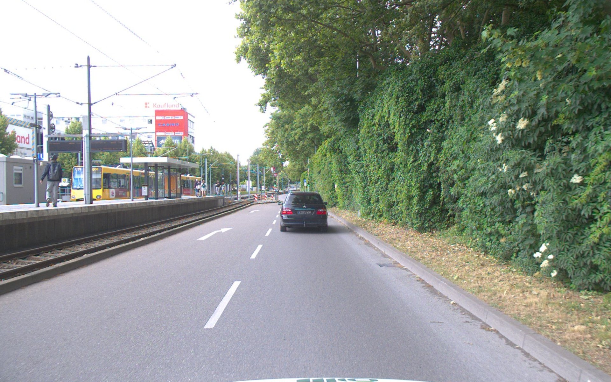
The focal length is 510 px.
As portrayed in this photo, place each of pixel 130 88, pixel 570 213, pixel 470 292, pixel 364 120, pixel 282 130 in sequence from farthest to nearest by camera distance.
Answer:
pixel 282 130
pixel 130 88
pixel 364 120
pixel 470 292
pixel 570 213

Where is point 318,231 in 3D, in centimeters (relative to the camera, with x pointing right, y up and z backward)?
(31, -159, -1952)

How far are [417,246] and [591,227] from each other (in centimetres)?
587

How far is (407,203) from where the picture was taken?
1542 centimetres

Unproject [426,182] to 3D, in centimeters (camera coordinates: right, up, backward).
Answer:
(331, 14, -1469)

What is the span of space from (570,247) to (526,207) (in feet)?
4.29

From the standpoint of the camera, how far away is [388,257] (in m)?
12.1

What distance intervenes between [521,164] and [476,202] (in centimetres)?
309

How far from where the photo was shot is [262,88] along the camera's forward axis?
34832 mm

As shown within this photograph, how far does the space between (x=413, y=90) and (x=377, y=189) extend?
580 centimetres

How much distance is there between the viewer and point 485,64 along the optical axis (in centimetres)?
1102

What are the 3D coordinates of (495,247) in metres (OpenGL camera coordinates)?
(3.30, -1.01, -9.19)

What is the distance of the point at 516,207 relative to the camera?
27.6 feet

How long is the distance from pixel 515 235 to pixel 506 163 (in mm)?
1094

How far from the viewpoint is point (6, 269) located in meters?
11.6

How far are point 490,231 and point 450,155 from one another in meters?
3.10

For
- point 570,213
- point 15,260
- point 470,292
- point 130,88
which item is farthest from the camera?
point 130,88

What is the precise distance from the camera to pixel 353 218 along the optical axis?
24.7m

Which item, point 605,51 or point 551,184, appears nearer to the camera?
point 605,51

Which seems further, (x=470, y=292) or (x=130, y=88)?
(x=130, y=88)

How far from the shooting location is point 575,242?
6.88 meters

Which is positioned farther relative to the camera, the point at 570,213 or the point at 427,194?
the point at 427,194

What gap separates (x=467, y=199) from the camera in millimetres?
10734
